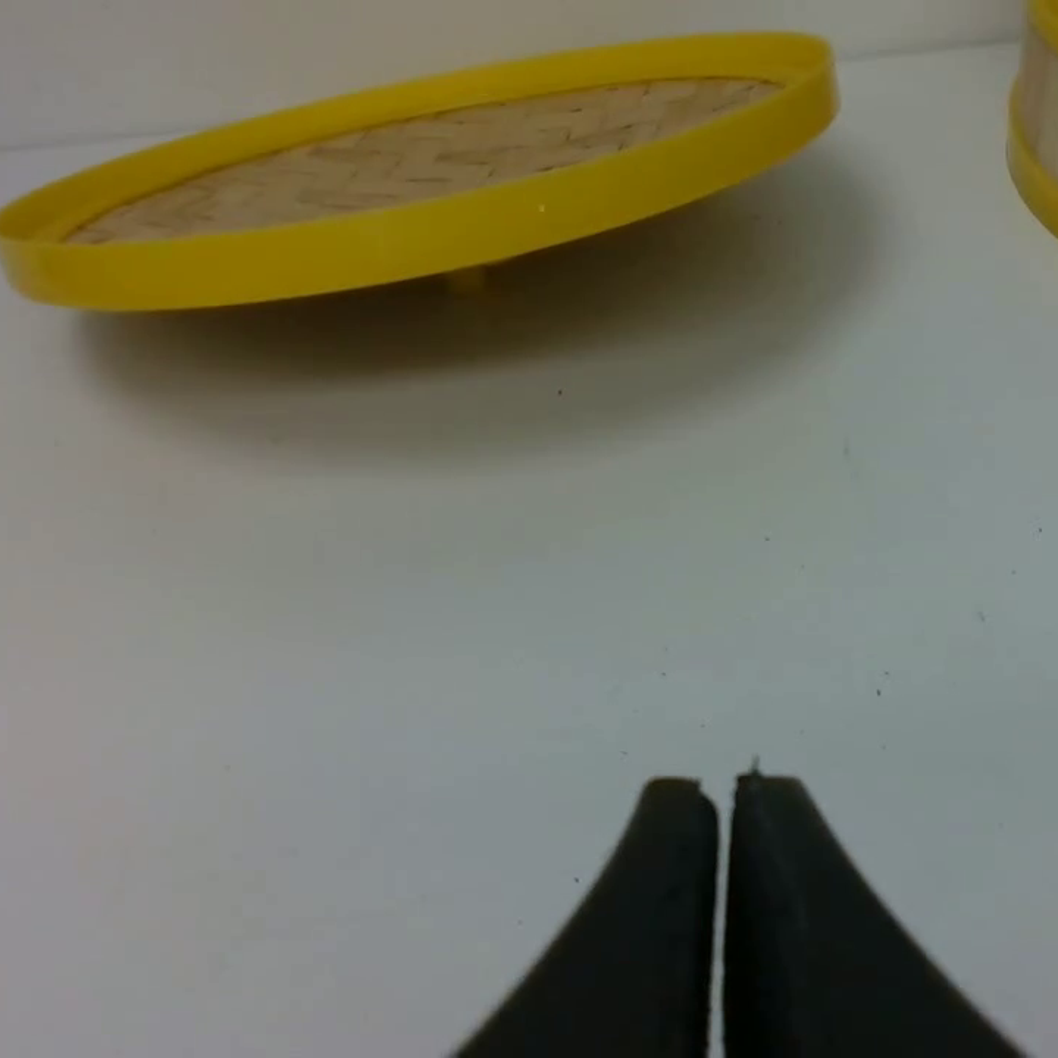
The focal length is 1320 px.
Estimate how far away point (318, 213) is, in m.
0.449
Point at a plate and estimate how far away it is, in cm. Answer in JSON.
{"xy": [437, 174], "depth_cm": 48.1}
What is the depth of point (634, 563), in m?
0.338
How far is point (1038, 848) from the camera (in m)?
0.270
